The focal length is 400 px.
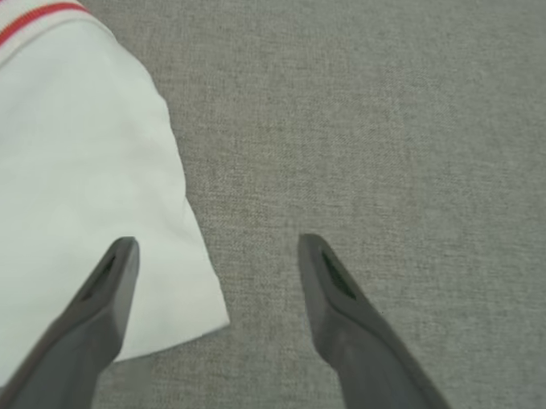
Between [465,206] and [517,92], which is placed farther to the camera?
[517,92]

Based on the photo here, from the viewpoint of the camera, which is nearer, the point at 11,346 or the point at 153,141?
the point at 11,346

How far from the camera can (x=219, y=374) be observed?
0.119 meters

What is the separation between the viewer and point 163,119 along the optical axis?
0.131 meters

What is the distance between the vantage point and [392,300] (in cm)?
14.5

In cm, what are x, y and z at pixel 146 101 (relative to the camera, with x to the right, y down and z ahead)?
(-4.2, -3.5, 12.9)

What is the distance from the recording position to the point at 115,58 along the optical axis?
0.421ft

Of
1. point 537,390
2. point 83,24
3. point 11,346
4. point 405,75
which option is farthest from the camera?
point 405,75

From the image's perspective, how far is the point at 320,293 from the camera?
0.089 meters

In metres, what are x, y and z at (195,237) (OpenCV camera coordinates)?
(-0.026, 0.011, 0.130)

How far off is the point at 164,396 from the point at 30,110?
0.327 feet

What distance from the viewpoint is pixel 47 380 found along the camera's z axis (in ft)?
0.196

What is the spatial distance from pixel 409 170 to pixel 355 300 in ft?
0.327

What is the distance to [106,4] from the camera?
0.175m

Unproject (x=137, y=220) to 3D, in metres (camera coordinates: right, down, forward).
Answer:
(-0.044, 0.005, 0.125)

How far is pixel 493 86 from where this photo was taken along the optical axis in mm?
211

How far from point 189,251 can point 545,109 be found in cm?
18.8

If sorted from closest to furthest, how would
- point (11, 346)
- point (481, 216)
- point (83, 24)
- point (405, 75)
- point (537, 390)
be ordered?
point (11, 346), point (83, 24), point (537, 390), point (481, 216), point (405, 75)

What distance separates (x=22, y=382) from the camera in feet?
0.189

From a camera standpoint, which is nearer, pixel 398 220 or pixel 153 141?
pixel 153 141

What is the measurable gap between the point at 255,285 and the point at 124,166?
0.059m

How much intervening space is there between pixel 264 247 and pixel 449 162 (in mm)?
91

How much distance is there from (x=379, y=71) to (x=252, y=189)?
0.091 m
